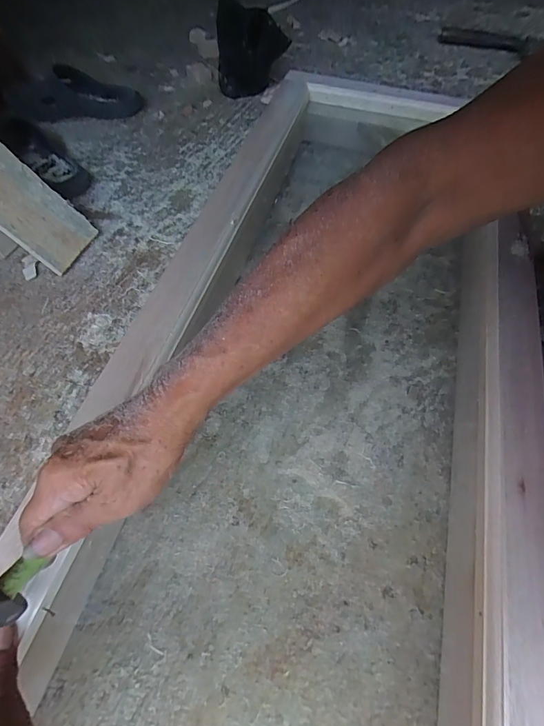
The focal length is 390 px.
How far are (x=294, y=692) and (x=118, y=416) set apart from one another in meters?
0.303

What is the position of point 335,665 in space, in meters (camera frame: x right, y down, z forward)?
(0.060, 0.284, 0.356)

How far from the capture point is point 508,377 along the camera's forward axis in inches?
15.58

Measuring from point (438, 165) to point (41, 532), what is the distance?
1.085ft

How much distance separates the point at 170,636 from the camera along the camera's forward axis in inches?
14.37

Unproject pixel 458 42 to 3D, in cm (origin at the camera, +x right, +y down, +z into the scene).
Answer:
(53.6, -92.0, 114.0)

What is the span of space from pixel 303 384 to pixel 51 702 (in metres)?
0.403

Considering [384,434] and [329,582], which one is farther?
[384,434]

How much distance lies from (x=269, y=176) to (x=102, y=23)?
86.1 centimetres

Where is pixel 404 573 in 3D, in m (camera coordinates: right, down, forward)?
(0.138, 0.220, 0.398)

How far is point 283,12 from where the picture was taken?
3.585 feet

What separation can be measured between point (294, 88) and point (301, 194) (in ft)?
0.627

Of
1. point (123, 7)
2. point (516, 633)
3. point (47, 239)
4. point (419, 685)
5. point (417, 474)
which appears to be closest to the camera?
point (516, 633)

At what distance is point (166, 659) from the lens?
0.355 metres

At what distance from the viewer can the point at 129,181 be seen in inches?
29.23

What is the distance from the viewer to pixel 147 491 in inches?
9.80

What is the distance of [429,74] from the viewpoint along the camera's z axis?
1066 mm

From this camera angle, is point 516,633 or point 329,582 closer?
point 516,633

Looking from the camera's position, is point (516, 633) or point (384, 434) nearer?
point (516, 633)

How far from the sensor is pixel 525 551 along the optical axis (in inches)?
12.14

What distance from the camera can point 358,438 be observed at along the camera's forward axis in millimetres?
478

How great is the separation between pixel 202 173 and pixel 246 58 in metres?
0.272

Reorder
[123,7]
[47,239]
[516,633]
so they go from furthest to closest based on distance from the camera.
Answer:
[123,7], [47,239], [516,633]
